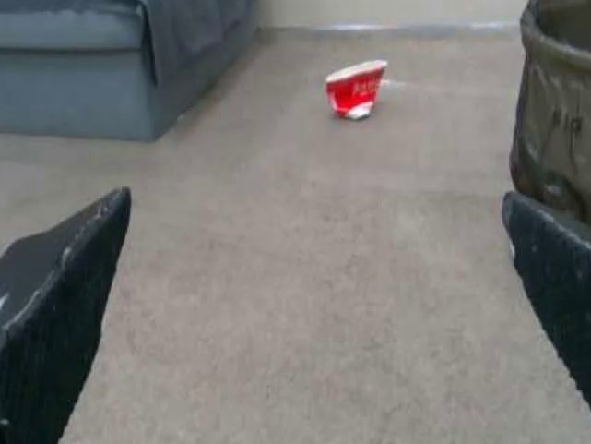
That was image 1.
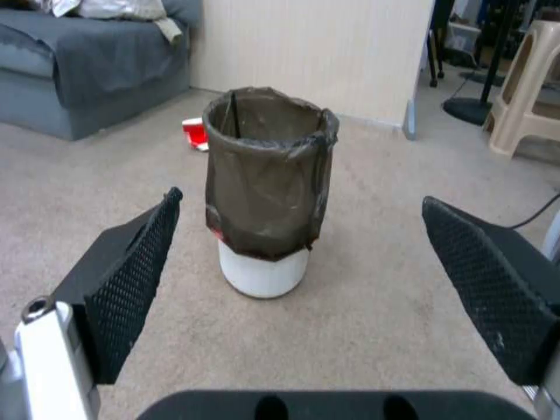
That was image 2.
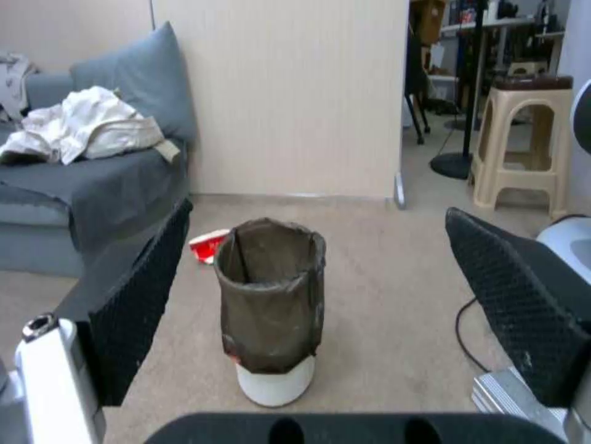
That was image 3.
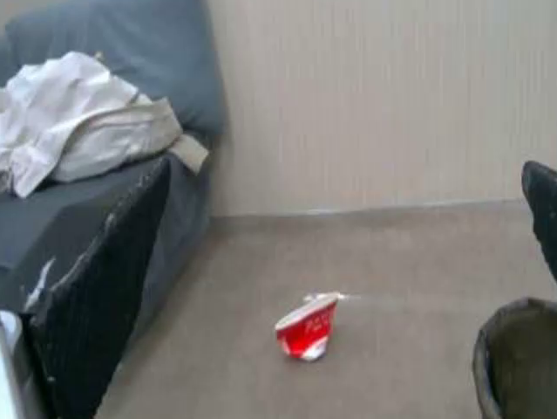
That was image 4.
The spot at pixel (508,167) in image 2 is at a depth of 119.5 cm.
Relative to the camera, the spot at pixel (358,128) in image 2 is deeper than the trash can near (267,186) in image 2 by 93.3 cm.
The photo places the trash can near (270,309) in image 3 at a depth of 58.3 cm.
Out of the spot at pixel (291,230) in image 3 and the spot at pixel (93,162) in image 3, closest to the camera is the spot at pixel (291,230) in image 3.
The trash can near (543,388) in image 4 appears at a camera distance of 54.1 cm.
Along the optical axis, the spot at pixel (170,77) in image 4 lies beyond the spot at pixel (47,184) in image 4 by 23.7 cm.
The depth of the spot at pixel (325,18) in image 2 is 137.1 cm.
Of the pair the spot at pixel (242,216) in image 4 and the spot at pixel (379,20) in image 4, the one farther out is the spot at pixel (242,216) in image 4.
